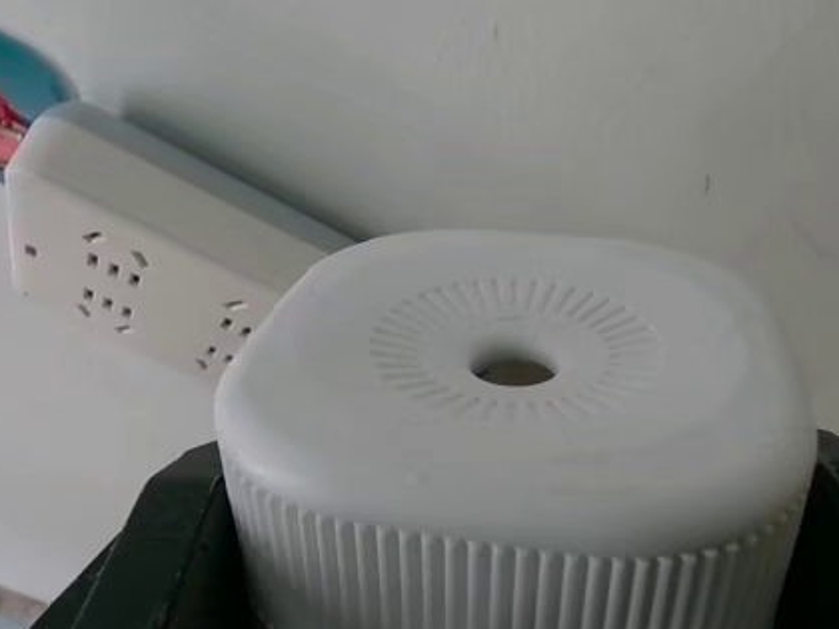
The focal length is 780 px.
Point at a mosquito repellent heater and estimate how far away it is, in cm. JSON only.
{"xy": [520, 456], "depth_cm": 6.7}
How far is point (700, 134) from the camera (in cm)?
16.7
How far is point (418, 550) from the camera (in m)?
0.06
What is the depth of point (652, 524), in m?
0.06
